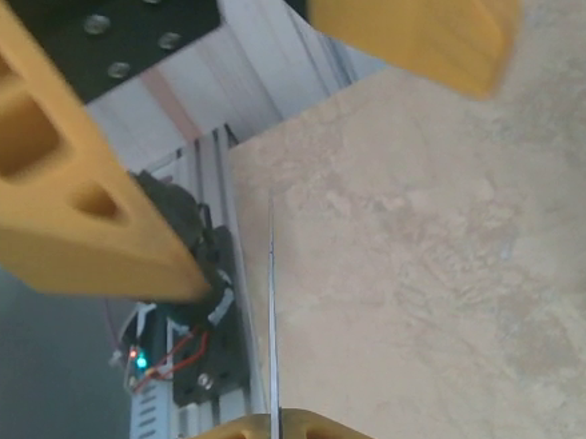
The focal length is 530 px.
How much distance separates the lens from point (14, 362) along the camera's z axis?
591 mm

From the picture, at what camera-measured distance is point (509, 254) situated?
0.401 m

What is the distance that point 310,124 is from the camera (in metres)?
0.646

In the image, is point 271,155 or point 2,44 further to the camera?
point 271,155

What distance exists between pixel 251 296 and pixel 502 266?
221 millimetres

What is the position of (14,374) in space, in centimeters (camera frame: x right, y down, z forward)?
(-31.7, 17.6, 57.5)

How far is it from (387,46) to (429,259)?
1.098 ft

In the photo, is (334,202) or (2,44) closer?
(2,44)

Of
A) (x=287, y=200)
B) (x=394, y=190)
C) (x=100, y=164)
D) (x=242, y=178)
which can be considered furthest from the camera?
(x=242, y=178)

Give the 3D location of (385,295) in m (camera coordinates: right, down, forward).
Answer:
(0.075, 0.062, 0.426)

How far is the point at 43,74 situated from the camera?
0.074 metres

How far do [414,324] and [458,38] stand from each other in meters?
0.326

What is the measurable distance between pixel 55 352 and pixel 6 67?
1.850 ft

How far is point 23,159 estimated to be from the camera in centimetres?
7.9

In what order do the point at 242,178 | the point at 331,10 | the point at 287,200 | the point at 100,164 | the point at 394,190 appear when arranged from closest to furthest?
the point at 100,164
the point at 331,10
the point at 394,190
the point at 287,200
the point at 242,178

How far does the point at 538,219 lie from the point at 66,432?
17.97 inches

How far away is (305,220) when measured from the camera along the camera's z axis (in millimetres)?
532

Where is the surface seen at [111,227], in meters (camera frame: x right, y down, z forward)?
(-0.025, 0.001, 0.072)

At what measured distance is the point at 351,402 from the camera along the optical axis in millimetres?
374

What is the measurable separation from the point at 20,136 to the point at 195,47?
2.077 feet

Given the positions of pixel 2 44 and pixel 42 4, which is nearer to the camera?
pixel 2 44

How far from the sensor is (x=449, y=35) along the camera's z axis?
0.098 metres

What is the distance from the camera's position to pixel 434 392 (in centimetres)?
35.3
